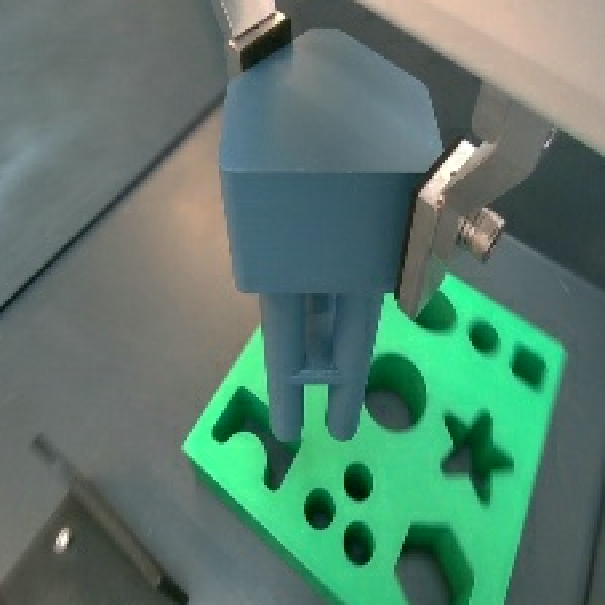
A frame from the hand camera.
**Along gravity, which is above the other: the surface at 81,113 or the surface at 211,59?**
surface at 81,113

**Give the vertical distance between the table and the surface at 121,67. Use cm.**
6.2

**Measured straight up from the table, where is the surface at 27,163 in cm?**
5.5

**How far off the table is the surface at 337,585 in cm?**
4.9

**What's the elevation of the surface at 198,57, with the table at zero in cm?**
3.1

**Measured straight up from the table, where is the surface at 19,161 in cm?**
5.9

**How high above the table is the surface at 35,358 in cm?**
0.0

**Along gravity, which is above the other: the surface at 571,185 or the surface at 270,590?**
surface at 571,185

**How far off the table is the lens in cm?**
34.9

